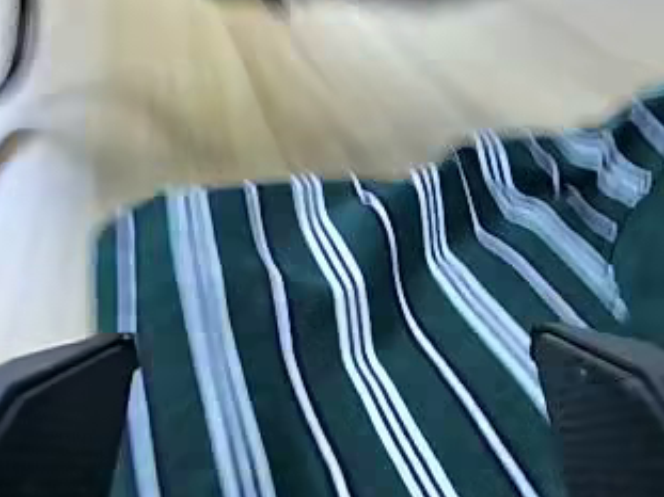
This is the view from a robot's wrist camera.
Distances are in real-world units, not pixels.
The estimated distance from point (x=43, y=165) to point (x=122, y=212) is 56 millimetres.
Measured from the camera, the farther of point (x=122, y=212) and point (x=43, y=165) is point (x=43, y=165).
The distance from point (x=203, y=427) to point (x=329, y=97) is 191 millimetres.
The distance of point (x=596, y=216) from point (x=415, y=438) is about 113 millimetres.
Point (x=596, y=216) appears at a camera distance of 218 millimetres.
